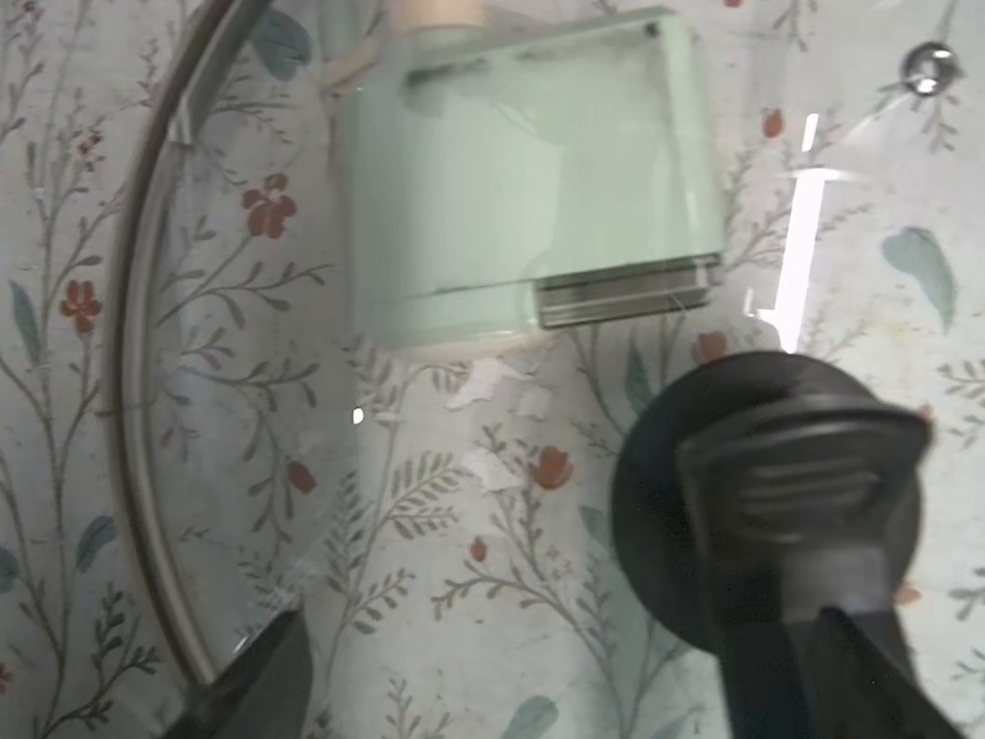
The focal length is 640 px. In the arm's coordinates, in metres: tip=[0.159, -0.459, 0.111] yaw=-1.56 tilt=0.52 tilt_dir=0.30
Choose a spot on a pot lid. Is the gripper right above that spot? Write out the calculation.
Pot lid: at (891, 93)
Spot straight below the gripper: (608, 469)
Gap right in the image ≈ 0.078 m
Gap up in the image ≈ 0.098 m
Image right, in the arm's axes = (cos(yaw), sin(yaw)) = (cos(-1.56), sin(-1.56)) = (0.011, -1.000)
Image up, in the arm's axes = (-sin(yaw), cos(yaw)) = (1.000, 0.011)
Move = gap right × image right + gap up × image up = 0.078 × (0.011, -1.000) + 0.098 × (1.000, 0.011) = (0.099, -0.077) m
Goal = tip + move = (0.159, -0.459) + (0.099, -0.077) = (0.258, -0.536) m
Length of the move = √(0.099² + (-0.077)²) = 0.125 m
Lined up (within 0.02 m)? 0.125 ≥ 0.02, so no
